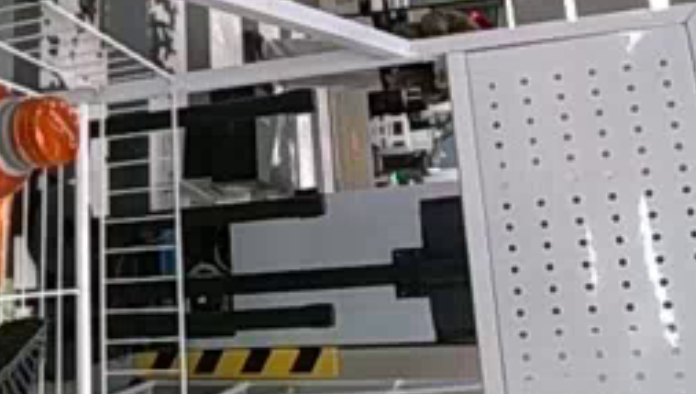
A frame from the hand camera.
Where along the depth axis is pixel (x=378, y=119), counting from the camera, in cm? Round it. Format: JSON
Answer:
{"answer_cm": 877}
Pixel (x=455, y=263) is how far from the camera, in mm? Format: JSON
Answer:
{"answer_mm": 1345}
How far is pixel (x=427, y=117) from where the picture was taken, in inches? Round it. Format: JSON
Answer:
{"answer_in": 341}
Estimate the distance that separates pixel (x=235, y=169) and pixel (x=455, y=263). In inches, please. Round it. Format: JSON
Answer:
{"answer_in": 42}
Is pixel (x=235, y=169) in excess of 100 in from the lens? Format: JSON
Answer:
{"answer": false}
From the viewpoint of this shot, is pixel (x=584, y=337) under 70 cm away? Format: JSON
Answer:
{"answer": true}
